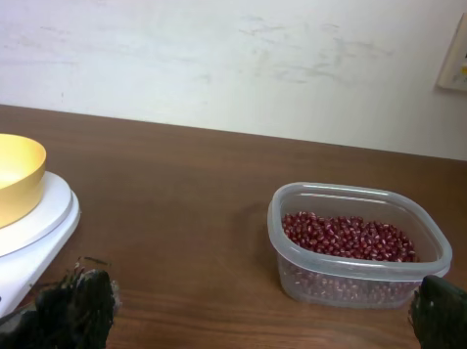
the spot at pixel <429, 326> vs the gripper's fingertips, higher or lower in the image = lower
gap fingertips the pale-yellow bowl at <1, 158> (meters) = 0.36
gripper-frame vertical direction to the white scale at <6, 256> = down
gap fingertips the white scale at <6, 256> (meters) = 0.28
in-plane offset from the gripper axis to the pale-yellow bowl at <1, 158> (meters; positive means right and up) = (-0.27, -0.05)
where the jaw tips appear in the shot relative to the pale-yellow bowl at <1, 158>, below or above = below
